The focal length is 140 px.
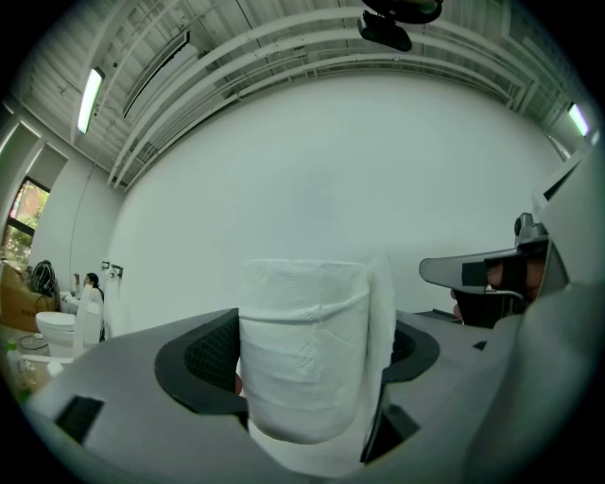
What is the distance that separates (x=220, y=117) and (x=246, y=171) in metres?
1.163

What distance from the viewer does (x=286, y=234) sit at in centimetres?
37.7

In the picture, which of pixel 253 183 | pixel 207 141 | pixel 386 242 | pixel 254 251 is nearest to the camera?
pixel 386 242

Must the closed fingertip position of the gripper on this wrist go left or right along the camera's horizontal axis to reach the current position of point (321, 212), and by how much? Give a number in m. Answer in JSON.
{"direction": "right", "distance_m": 0.040}

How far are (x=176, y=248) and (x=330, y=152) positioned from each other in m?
0.739

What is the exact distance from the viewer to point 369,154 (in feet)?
1.314

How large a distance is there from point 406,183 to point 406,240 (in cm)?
17.4

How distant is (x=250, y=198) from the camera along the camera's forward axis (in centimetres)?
46.1

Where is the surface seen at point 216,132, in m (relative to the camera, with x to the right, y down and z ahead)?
(-0.664, -0.830, 0.841)

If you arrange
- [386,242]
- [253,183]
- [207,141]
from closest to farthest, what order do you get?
1. [386,242]
2. [253,183]
3. [207,141]

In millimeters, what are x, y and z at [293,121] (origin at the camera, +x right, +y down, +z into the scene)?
(-50, -594, 588)

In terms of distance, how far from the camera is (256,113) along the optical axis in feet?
2.500

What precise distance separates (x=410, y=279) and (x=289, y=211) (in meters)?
0.348

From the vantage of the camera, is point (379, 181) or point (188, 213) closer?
point (379, 181)

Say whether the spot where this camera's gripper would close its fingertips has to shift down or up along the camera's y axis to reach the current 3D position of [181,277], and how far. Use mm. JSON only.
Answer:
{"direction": "down", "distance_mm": 89}

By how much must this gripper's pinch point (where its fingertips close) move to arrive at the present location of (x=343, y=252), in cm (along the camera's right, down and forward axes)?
(8.4, -2.5, 21.1)

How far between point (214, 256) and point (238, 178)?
0.326 m

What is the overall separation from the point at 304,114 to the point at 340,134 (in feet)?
0.977

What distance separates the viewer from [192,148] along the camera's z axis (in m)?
0.893

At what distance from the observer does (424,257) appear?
26.6 centimetres

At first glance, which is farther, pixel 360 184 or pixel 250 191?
pixel 250 191

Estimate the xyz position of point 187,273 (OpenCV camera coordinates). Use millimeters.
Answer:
(-432, 123, 440)

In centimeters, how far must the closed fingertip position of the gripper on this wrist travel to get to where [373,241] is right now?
25.9

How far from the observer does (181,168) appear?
0.802 meters

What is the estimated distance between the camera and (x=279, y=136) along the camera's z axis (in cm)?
56.1

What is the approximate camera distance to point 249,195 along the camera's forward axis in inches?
18.53
